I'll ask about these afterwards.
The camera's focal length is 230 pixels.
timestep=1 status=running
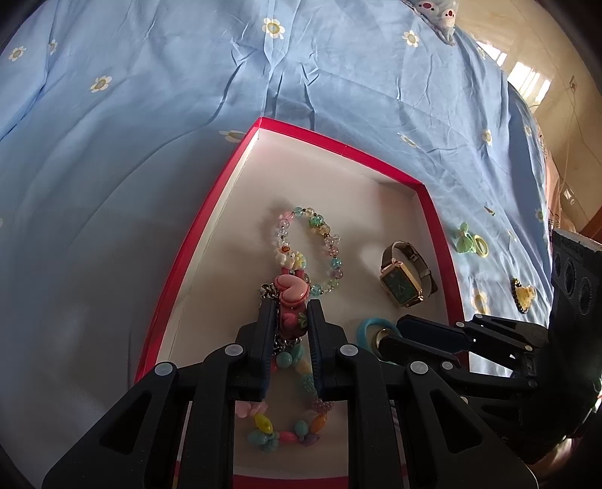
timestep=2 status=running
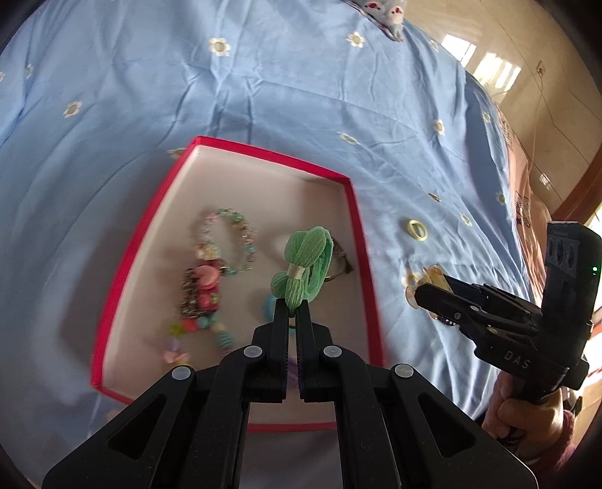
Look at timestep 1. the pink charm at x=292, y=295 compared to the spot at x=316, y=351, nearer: spot at x=316, y=351
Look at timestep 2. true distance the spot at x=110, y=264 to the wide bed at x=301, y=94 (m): 0.462
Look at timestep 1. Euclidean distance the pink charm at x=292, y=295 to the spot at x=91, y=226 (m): 0.143
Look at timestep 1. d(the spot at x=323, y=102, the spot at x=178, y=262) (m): 0.359
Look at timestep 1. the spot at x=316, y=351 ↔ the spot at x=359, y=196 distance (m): 0.186
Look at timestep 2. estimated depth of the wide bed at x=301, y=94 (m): 0.415
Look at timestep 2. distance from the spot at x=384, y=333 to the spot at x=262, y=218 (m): 0.172
